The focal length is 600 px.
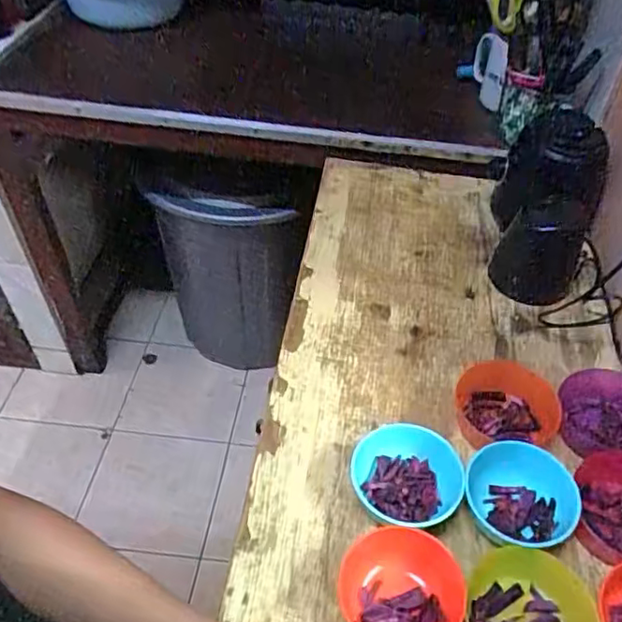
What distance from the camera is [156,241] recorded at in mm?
1435

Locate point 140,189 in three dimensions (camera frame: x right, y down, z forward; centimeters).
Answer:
(-32.4, -23.0, 117.9)

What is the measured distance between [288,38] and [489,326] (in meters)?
0.640

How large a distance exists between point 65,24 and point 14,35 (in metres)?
0.093

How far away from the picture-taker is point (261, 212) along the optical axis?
1.174 meters

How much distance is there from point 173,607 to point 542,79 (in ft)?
2.772

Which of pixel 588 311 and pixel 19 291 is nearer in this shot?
pixel 588 311

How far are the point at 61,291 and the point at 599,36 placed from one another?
1.174 meters

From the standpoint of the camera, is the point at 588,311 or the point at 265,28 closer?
the point at 588,311

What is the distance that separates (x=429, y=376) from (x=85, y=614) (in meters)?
0.479

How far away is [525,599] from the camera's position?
1.774 feet

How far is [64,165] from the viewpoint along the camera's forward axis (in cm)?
114.1

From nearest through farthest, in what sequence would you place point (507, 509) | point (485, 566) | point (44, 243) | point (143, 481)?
1. point (485, 566)
2. point (507, 509)
3. point (44, 243)
4. point (143, 481)

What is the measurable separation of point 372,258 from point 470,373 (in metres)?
0.238

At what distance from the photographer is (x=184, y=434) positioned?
148.3 centimetres

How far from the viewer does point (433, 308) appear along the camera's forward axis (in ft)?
2.655

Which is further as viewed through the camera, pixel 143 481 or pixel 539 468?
pixel 143 481

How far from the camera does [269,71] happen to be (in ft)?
3.803

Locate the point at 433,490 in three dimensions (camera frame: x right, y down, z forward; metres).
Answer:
(0.126, 0.185, 0.603)

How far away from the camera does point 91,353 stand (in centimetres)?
156.1

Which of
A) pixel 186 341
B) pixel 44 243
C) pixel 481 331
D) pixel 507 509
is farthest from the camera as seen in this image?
pixel 186 341

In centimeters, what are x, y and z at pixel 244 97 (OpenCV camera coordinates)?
(-12.8, -41.7, 121.1)

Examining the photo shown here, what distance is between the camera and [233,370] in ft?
5.196
